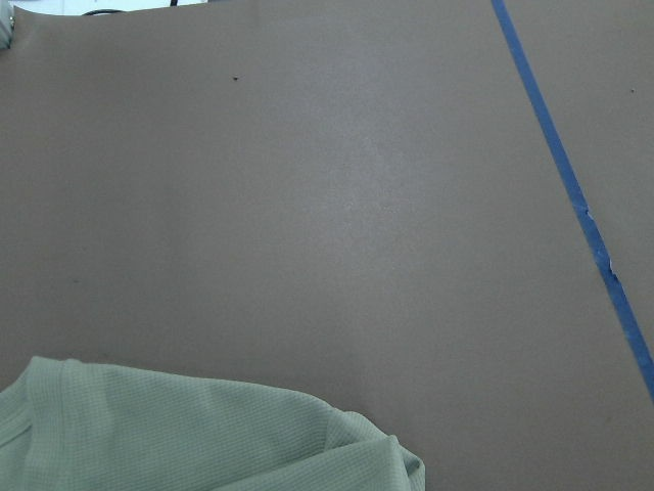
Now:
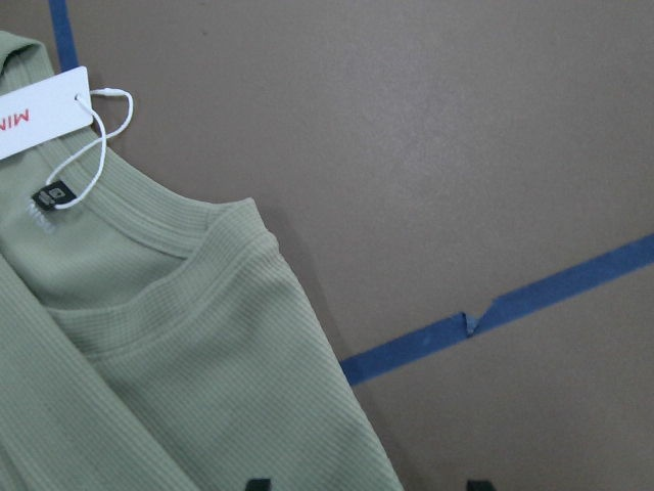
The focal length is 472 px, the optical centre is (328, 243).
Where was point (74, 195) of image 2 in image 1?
out of view
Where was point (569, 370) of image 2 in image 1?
out of view
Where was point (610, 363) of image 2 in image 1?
out of view
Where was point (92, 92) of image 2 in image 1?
out of view
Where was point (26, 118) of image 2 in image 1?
out of view
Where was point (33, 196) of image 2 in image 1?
out of view
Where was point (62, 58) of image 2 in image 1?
out of view
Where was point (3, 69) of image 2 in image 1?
out of view
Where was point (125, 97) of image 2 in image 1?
out of view
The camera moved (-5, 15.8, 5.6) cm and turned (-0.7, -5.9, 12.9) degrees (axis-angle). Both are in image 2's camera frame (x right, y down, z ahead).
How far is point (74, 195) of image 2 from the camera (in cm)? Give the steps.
In image 1: out of view, so can't triangulate
Depth ≈ 21.6 cm
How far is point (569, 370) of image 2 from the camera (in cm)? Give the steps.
In image 1: out of view, so can't triangulate
Depth ≈ 16.1 cm
